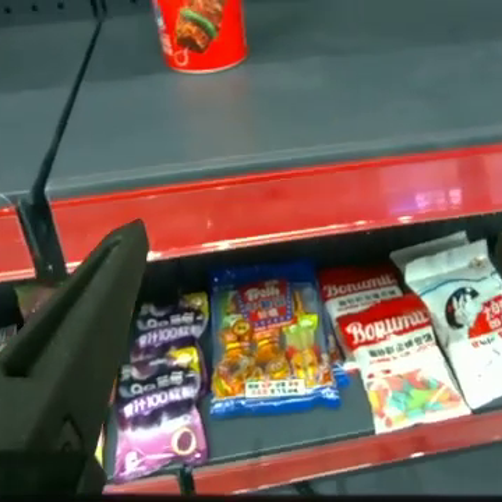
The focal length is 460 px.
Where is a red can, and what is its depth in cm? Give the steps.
Position in the image: (200, 23)
Opposite edges: (159, 36), (244, 36)
Apparent span = 244 - 159 = 85 px
Actual span ~ 6.2 cm
Distance from the camera = focal length * actual span / apparent span = 460 * 6.2 / 85 = 33.6 cm
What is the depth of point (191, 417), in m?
0.548
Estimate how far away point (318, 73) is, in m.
0.330
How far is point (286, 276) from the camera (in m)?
0.675
